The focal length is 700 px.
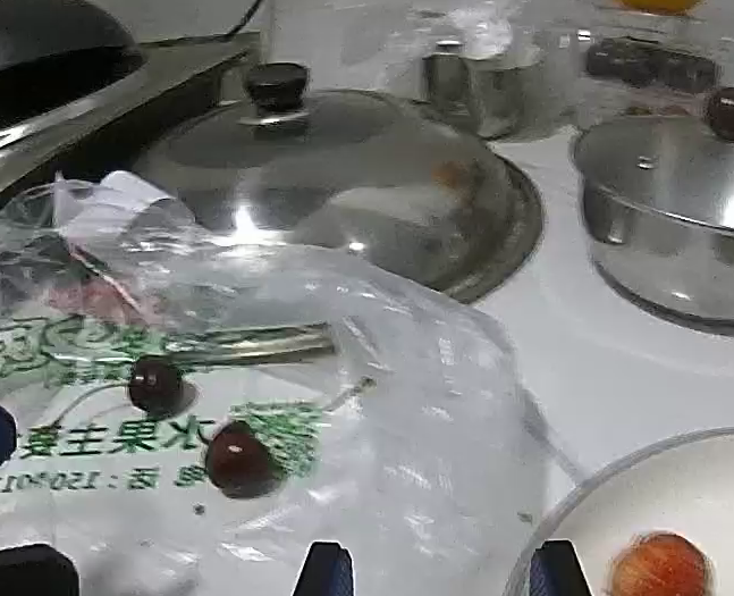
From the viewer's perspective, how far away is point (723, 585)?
0.195 metres

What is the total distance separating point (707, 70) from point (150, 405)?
400mm

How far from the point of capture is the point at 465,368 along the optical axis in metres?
0.243

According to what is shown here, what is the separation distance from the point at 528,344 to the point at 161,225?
0.188m

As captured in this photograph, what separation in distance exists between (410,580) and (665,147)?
28.4cm

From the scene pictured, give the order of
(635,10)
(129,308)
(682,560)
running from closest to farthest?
(682,560)
(129,308)
(635,10)

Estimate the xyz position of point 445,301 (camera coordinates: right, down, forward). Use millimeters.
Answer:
(30, 1, 269)

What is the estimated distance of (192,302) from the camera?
32.4 centimetres

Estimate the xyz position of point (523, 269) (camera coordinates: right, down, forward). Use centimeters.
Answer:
(8.8, -1.7, 39.0)

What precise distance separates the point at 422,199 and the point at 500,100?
21.5cm

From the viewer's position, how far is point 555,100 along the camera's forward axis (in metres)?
0.590

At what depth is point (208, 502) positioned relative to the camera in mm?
266

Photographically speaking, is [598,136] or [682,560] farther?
[598,136]

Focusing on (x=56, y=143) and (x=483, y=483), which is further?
(x=56, y=143)

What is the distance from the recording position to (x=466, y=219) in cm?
40.0

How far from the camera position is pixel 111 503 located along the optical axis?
10.58 inches

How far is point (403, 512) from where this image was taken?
19.6 centimetres

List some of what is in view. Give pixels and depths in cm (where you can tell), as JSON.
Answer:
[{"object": "lidded steel pot", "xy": [723, 226]}, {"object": "black wok", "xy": [19, 56], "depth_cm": 55.5}, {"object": "large steel lid", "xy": [337, 181], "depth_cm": 38.5}, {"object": "cherries", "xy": [155, 382], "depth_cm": 30.5}, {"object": "bag", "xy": [337, 362]}]
